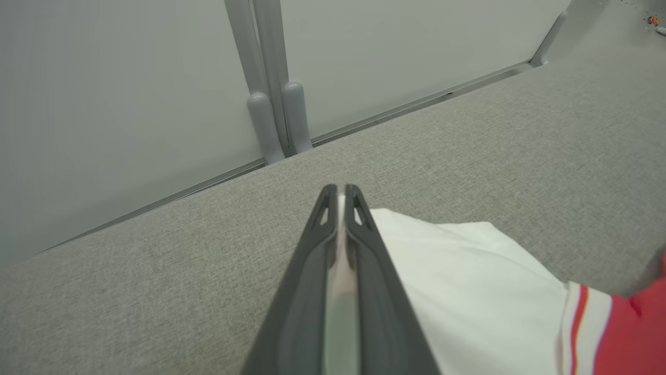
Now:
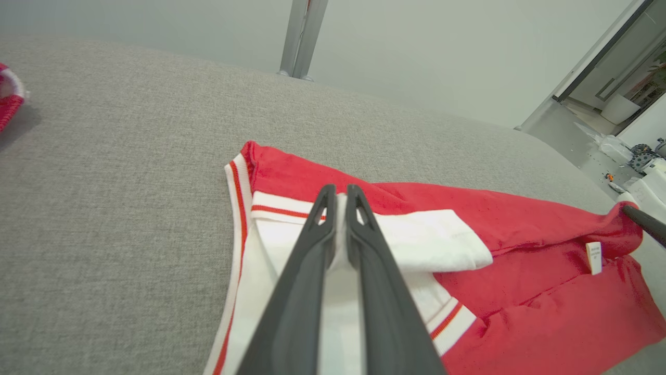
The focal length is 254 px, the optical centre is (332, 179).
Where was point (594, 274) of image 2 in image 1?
out of view
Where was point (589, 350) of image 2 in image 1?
out of view
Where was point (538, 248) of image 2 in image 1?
out of view
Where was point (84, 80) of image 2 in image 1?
out of view
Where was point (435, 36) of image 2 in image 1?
out of view
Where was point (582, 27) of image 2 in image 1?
out of view
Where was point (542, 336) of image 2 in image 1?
out of view
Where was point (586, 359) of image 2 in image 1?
out of view
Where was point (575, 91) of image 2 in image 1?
out of view
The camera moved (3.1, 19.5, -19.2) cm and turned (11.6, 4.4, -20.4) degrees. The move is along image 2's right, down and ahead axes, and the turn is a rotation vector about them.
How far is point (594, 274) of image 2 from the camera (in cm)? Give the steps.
Match in image 1: out of view, so can't triangulate
Depth: about 24.6 cm
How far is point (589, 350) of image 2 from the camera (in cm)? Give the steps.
Match in image 1: out of view, so can't triangulate
Depth: about 17.9 cm
